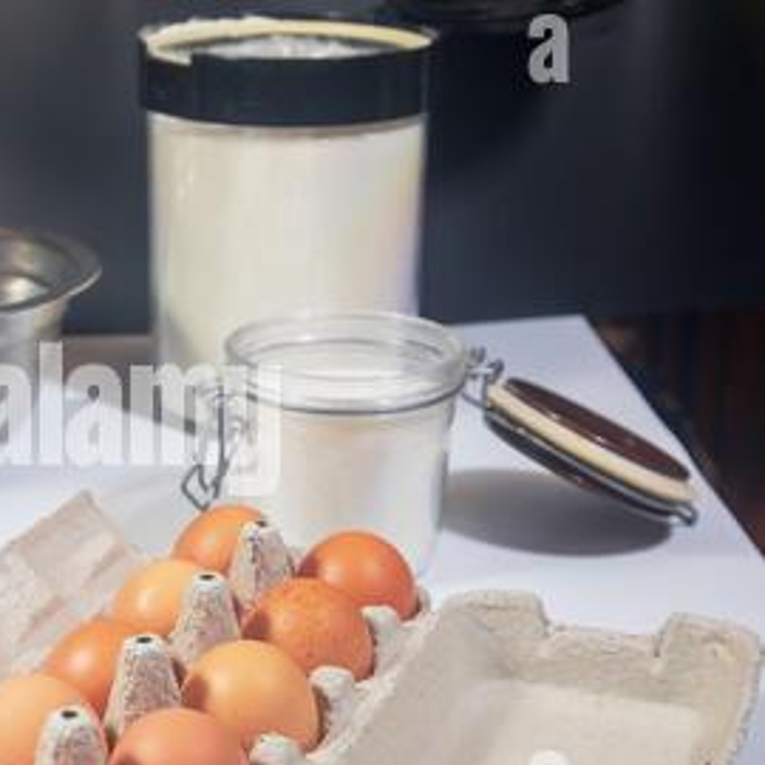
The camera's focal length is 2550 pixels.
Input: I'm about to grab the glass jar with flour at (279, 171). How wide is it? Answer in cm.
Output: Approximately 11.5 centimetres.
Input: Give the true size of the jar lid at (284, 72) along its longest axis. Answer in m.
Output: Approximately 0.112 metres.
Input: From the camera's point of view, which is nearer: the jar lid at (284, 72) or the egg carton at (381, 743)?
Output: The egg carton.
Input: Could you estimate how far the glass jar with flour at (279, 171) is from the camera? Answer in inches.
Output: Approximately 40.0 inches.
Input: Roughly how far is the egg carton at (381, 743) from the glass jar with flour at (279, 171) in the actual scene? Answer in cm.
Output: Approximately 30.0 centimetres.
